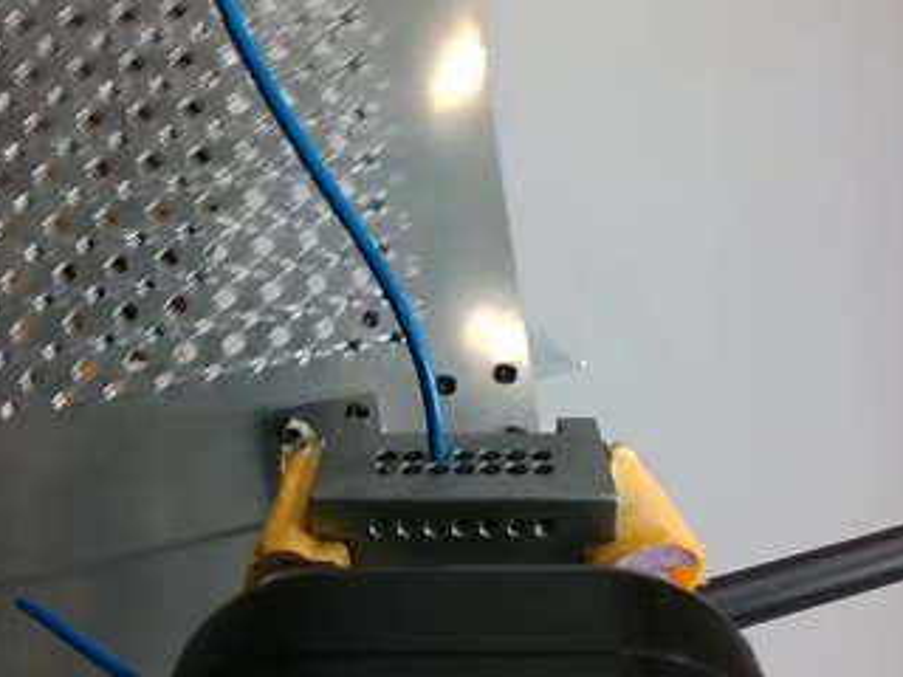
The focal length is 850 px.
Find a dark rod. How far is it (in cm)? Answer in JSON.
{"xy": [895, 554], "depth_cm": 48.3}
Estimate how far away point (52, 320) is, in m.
0.349
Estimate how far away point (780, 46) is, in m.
1.117
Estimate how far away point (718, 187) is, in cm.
110.4
